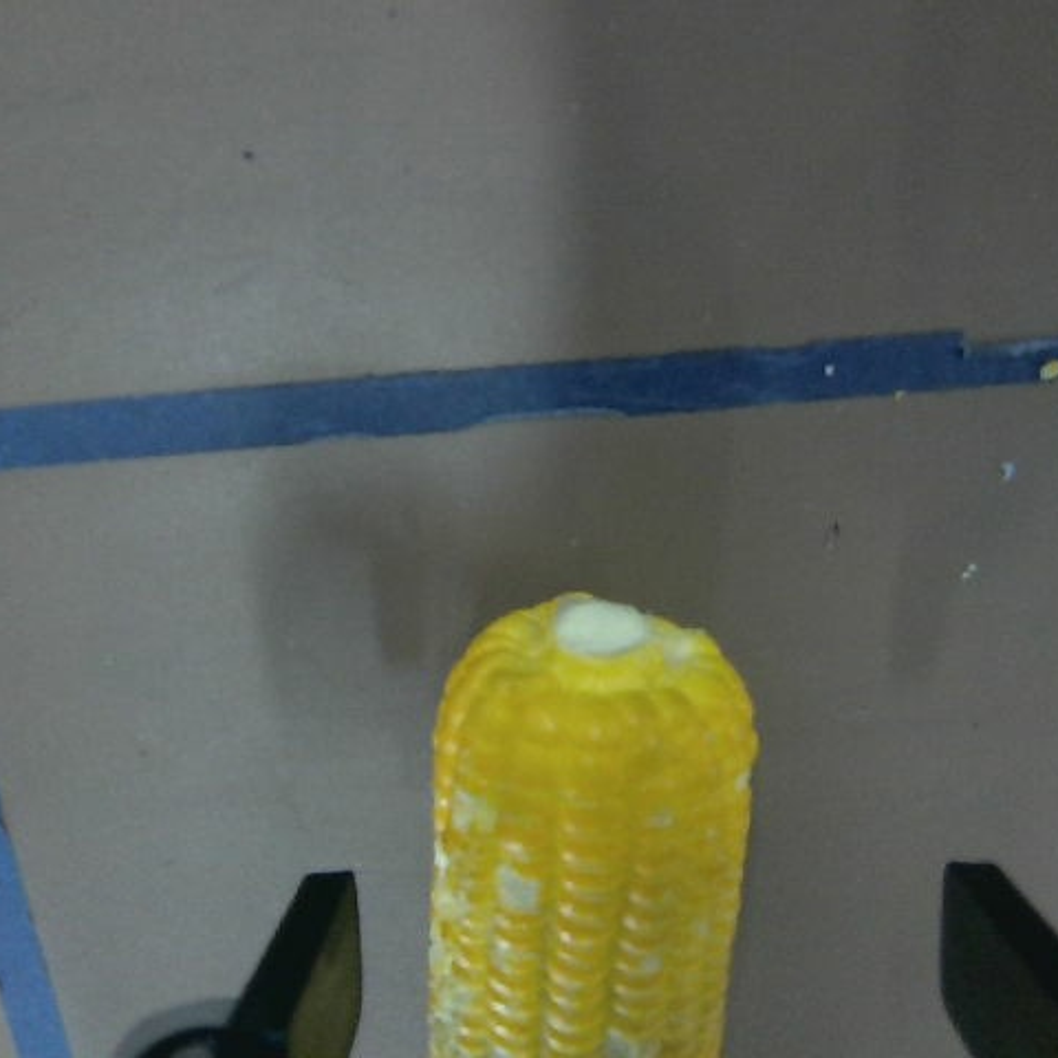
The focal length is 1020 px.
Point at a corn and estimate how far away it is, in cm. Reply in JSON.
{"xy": [594, 732], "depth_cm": 13.9}
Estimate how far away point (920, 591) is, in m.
0.183
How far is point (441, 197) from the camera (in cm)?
15.5
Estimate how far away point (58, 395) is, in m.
0.160
